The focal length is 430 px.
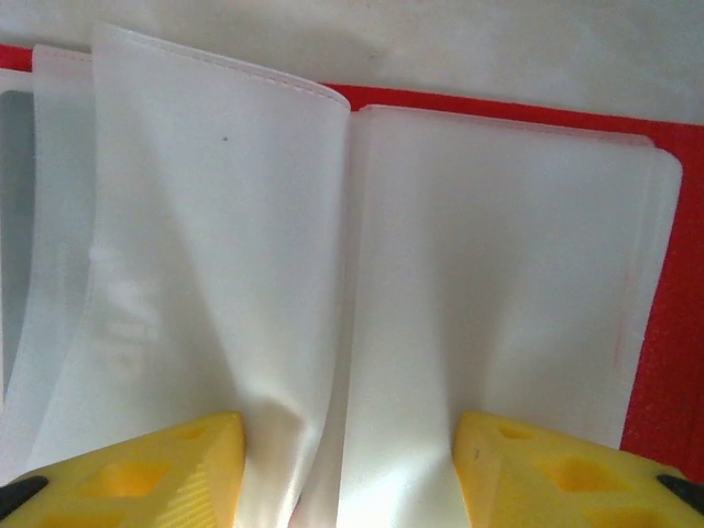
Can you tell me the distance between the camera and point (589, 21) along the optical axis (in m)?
0.08

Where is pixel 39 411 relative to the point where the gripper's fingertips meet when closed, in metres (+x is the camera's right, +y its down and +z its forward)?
(-0.070, -0.004, 0.001)

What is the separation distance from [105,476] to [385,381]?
0.165 ft

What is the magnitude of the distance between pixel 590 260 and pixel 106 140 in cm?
9.9

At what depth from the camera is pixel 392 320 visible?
8.4 centimetres

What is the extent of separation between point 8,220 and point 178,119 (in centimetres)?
4.3

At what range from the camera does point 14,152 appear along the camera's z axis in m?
0.09

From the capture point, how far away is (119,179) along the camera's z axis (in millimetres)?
85

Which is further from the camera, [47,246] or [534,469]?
[47,246]

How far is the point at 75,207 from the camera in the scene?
0.288 ft

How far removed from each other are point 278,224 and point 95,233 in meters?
0.04

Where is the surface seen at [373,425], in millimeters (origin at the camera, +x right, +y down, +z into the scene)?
(4, 32, 88)

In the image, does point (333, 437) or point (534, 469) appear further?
point (333, 437)

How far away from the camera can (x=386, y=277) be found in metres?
0.08

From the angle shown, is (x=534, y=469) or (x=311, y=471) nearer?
(x=534, y=469)

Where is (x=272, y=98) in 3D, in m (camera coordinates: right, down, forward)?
(-0.016, -0.033, 0.084)

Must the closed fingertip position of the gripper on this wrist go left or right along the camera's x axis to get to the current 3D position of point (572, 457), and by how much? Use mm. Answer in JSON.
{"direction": "right", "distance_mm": 35}

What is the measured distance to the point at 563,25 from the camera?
0.08m

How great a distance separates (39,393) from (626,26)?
14.3 cm

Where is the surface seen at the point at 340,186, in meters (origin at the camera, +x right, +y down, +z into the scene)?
(-0.002, -0.016, 0.082)

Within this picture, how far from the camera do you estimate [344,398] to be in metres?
0.09

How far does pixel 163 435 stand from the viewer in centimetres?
7.7

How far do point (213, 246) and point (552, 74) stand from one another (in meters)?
0.07

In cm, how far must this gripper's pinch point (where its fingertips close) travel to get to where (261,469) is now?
2.1
